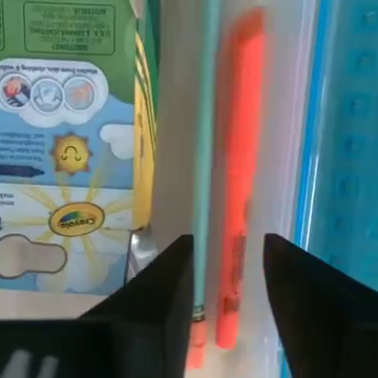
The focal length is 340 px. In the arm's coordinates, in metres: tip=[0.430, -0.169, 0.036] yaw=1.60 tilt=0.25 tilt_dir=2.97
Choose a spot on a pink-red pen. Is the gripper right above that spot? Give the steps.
Pink-red pen: pixel (242, 158)
Spot straight below the gripper: (222, 226)
Gap right in the image ≈ 0.008 m
Gap up in the image ≈ 0.028 m
Image right, in the arm's axes = (cos(yaw), sin(yaw)) = (cos(1.60), sin(1.60)) = (-0.029, 1.000)
Image up, in the arm's axes = (-sin(yaw), cos(yaw)) = (-1.000, -0.029)
Move = gap right × image right + gap up × image up = 0.008 × (-0.029, 1.000) + 0.028 × (-1.000, -0.029) = (-0.028, 0.007) m
New position = tip + move = (0.430, -0.169) + (-0.028, 0.007) = (0.402, -0.162) m
Length of the move = √((-0.028)² + 0.007²) = 0.029 m
Lined up (within 0.02 m)? 0.029 ≥ 0.02, so no
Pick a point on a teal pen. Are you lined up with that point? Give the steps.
Teal pen: pixel (204, 138)
Spot straight below the gripper: (222, 226)
Gap right in the image ≈ -0.007 m
Gap up in the image ≈ 0.036 m
Image right, in the arm's axes = (cos(yaw), sin(yaw)) = (cos(1.60), sin(1.60)) = (-0.029, 1.000)
Image up, in the arm's axes = (-sin(yaw), cos(yaw)) = (-1.000, -0.029)
Move = gap right × image right + gap up × image up = -0.007 × (-0.029, 1.000) + 0.036 × (-1.000, -0.029) = (-0.036, -0.008) m
New position = tip + move = (0.430, -0.169) + (-0.036, -0.008) = (0.394, -0.177) m
Length of the move = √((-0.036)² + (-0.008)²) = 0.037 m
Lined up (within 0.02 m)? 0.037 ≥ 0.02, so no
